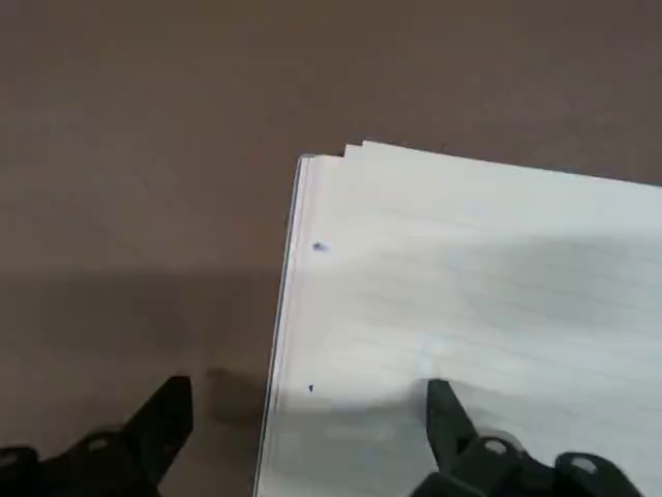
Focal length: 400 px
Camera-to-point [218, 416] range in cm? Tell me briefly.
I'd say 15.9 centimeters.
How much distance lies between point [615, 184] and point [218, 416], point to point in cm? Tell me briefly.
~17.0 centimeters
Distance from point [131, 165] to point [333, 245] in cm? Tell me briefly.
Approximately 8.7 centimeters.
